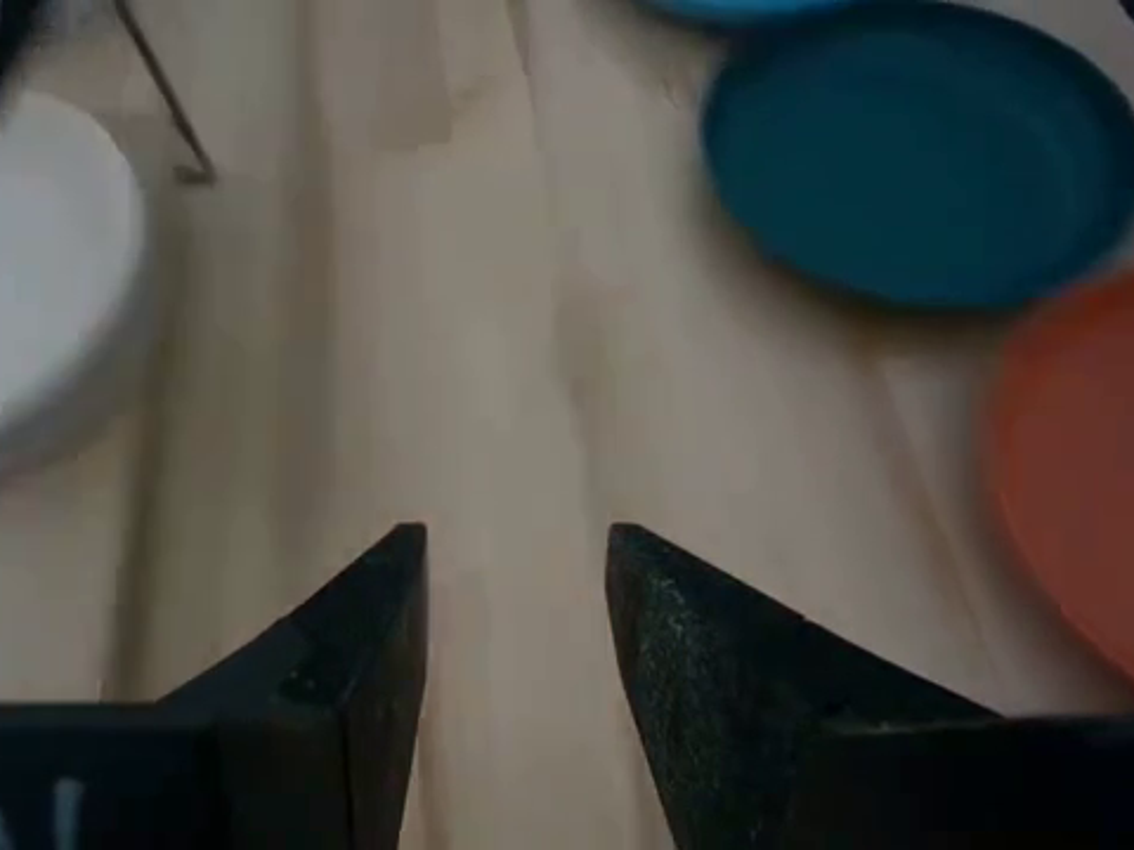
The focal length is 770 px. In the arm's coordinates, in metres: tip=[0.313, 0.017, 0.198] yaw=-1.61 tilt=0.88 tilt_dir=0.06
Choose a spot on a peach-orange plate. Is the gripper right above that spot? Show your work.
Peach-orange plate: at (1099, 426)
Going straight down, the gripper lands at: (556, 753)
Error right in the image ≈ 0.235 m
Error up in the image ≈ 0.122 m
Image right, in the arm's axes = (cos(yaw), sin(yaw)) = (cos(-1.61), sin(-1.61)) = (-0.039, -0.999)
Image up, in the arm's axes = (-sin(yaw), cos(yaw)) = (0.999, -0.039)
Move = error right × image right + error up × image up = 0.235 × (-0.039, -0.999) + 0.122 × (0.999, -0.039) = (0.113, -0.240) m
Target = tip + move = (0.313, 0.017) + (0.113, -0.240) = (0.426, -0.223) m
Distance to move = √(0.113² + (-0.240)²) = 0.265 m
Lined up (within 0.02 m)? 0.265 ≥ 0.02, so no
